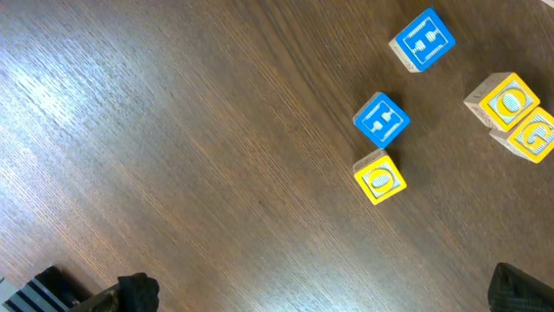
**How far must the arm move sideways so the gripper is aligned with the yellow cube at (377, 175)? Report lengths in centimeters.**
Something like 4.9 cm to the right.

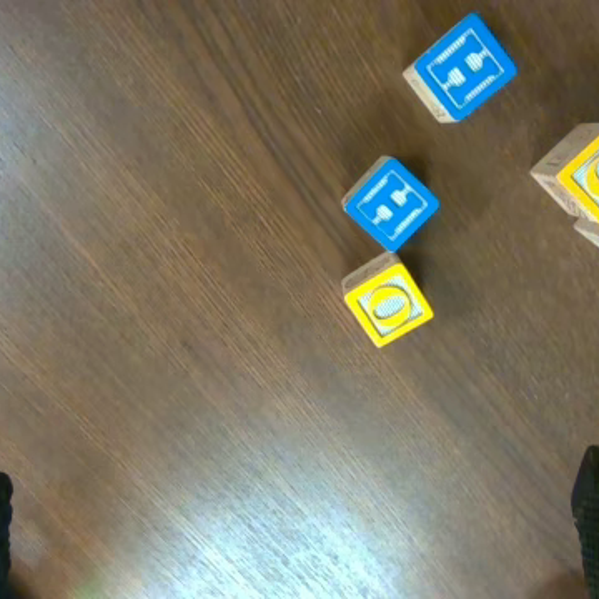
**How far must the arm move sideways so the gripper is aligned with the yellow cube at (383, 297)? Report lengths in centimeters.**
Something like 4.9 cm to the right.

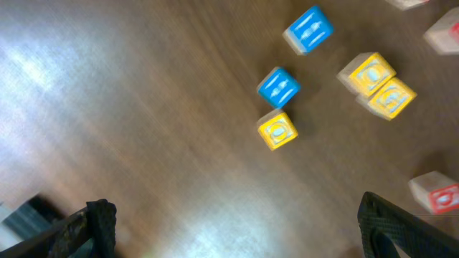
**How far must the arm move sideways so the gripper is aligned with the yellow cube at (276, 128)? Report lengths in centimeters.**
Something like 5.0 cm to the right.

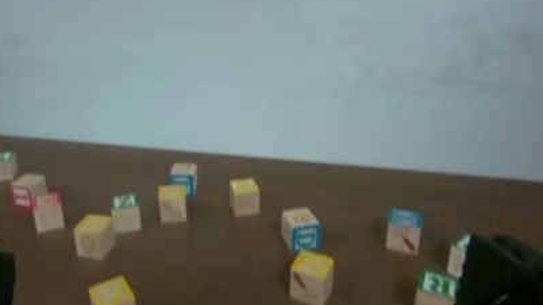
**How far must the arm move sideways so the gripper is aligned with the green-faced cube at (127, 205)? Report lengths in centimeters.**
Something like 10.2 cm to the left.

